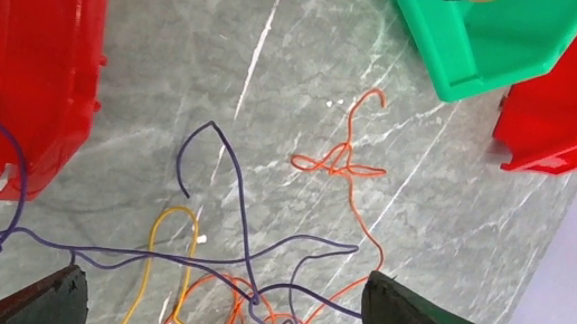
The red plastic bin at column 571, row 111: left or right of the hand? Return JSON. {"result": "right"}
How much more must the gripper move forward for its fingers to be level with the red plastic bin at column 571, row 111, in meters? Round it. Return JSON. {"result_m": 0.25}
